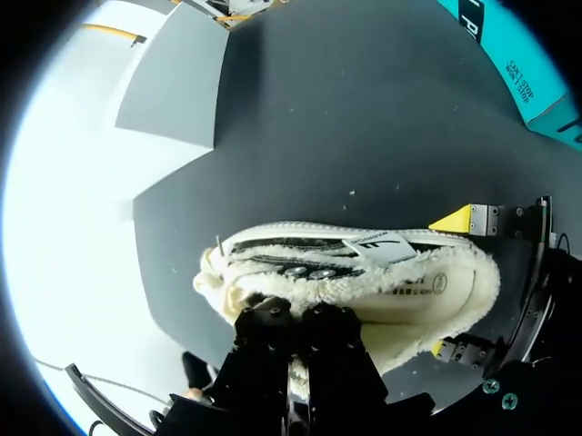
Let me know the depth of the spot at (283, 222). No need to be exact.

It's about 19 cm away.

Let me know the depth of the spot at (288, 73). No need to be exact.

It's about 17 cm away.

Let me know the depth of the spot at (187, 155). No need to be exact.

It's about 22 cm away.

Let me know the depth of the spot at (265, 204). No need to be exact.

It's about 19 cm away.

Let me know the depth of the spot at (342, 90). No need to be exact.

It's about 15 cm away.

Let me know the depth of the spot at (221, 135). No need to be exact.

It's about 22 cm away.

